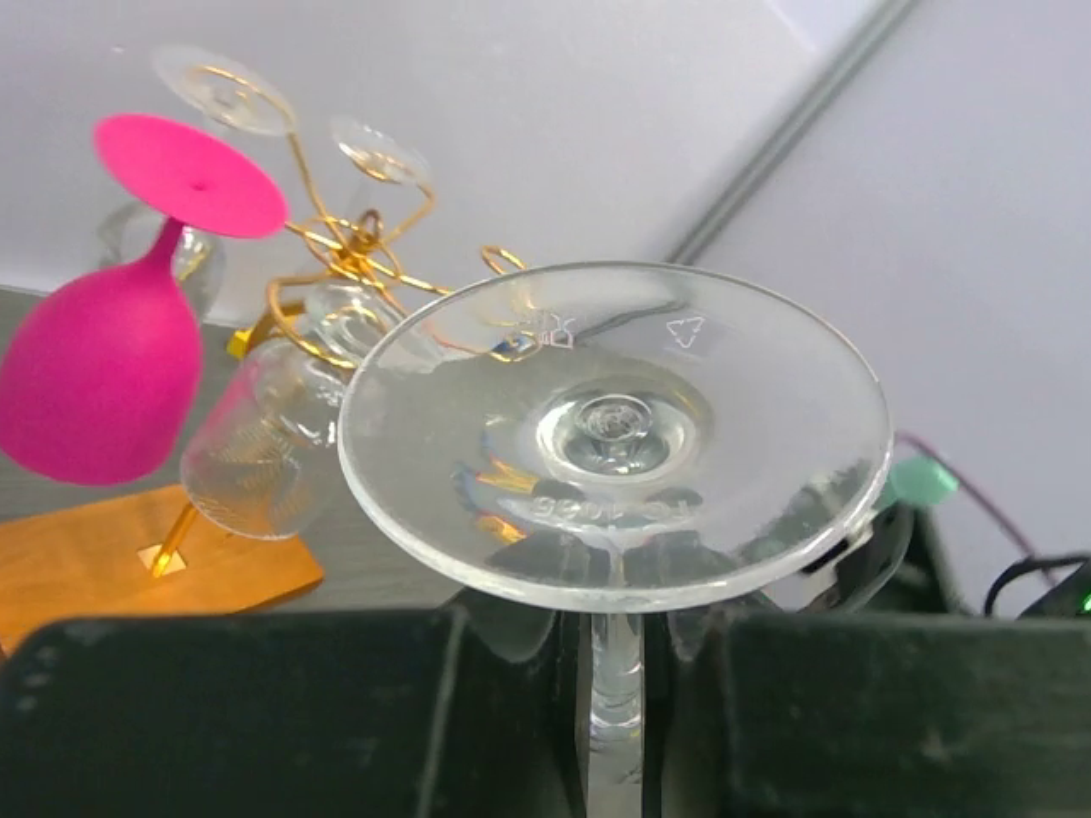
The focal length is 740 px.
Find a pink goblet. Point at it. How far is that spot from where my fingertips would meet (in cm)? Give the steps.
Where the fingertips would meet: at (609, 501), depth ≈ 14.9 cm
Pink goblet: at (96, 382), depth ≈ 32.8 cm
Ahead = object depth - fingertip depth = 32.8 - 14.9 = 17.9 cm
Right of the fingertips ≈ -23.5 cm
Down from the fingertips ≈ -3.1 cm
Distance = sqrt(ahead^2 + right^2 + down^2) = sqrt(17.9^2 + (-23.5)^2 + (-3.1)^2) = 29.7 cm
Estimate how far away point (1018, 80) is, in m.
0.83
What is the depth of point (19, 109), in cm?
55.6
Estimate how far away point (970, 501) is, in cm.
81.8
